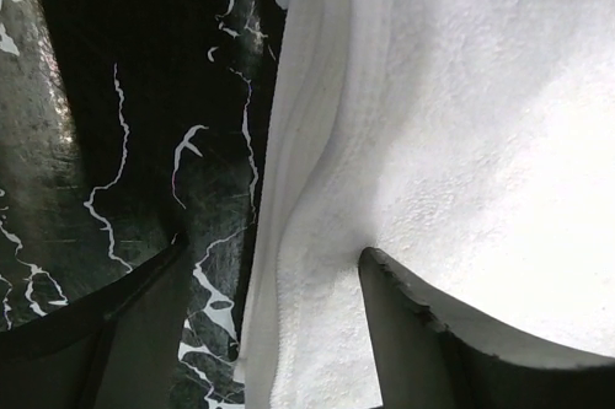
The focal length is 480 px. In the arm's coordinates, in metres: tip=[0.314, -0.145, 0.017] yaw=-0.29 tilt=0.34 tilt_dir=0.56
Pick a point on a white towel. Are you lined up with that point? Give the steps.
White towel: pixel (470, 123)
Going straight down, the gripper lands at: (273, 260)
Offset right in the picture ≈ 0.050 m
Offset up in the picture ≈ 0.047 m
Picture right, in the arm's axes = (cos(yaw), sin(yaw)) = (cos(-0.29), sin(-0.29)) = (0.958, -0.286)
Picture up, in the arm's axes = (-sin(yaw), cos(yaw)) = (0.286, 0.958)
Move = offset right × picture right + offset up × picture up = 0.050 × (0.958, -0.286) + 0.047 × (0.286, 0.958) = (0.061, 0.031) m
New position = tip + move = (0.314, -0.145) + (0.061, 0.031) = (0.375, -0.114) m
Distance to move = √(0.061² + 0.031²) = 0.068 m
Lined up (within 0.02 m)? 0.068 ≥ 0.02, so no
